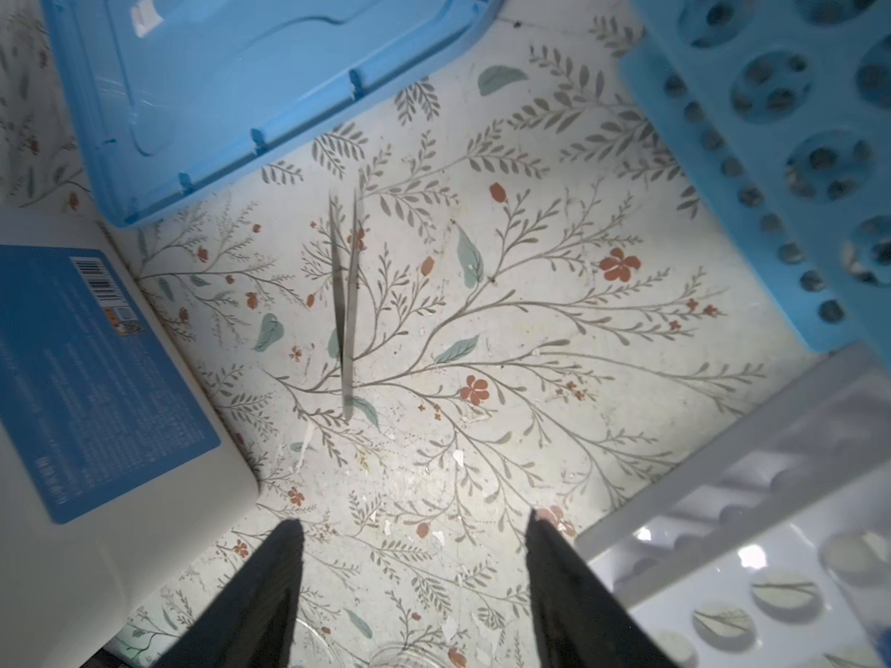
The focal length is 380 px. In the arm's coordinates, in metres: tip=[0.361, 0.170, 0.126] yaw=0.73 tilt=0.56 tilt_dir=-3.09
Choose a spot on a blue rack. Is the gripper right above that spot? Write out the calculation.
Blue rack: pixel (826, 173)
Spot straight below the gripper: (505, 401)
Gap right in the picture ≈ 0.093 m
Gap up in the picture ≈ 0.086 m
Picture right, in the arm's axes = (cos(yaw), sin(yaw)) = (cos(0.73), sin(0.73)) = (0.745, 0.667)
Picture up, in the arm's axes = (-sin(yaw), cos(yaw)) = (-0.667, 0.745)
Move = gap right × picture right + gap up × picture up = 0.093 × (0.745, 0.667) + 0.086 × (-0.667, 0.745) = (0.012, 0.126) m
Target = tip + move = (0.361, 0.170) + (0.012, 0.126) = (0.373, 0.296) m
Distance to move = √(0.012² + 0.126²) = 0.127 m
Lined up (within 0.02 m)? 0.127 ≥ 0.02, so no
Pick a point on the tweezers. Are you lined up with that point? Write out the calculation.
Tweezers: pixel (346, 306)
Spot straight below the gripper: (505, 401)
Gap right in the picture ≈ -0.099 m
Gap up in the picture ≈ 0.043 m
Picture right, in the arm's axes = (cos(yaw), sin(yaw)) = (cos(0.73), sin(0.73)) = (0.745, 0.667)
Picture up, in the arm's axes = (-sin(yaw), cos(yaw)) = (-0.667, 0.745)
Move = gap right × picture right + gap up × picture up = -0.099 × (0.745, 0.667) + 0.043 × (-0.667, 0.745) = (-0.102, -0.034) m
Target = tip + move = (0.361, 0.170) + (-0.102, -0.034) = (0.259, 0.136) m
Distance to move = √((-0.102)² + (-0.034)²) = 0.108 m
Lined up (within 0.02 m)? 0.108 ≥ 0.02, so no
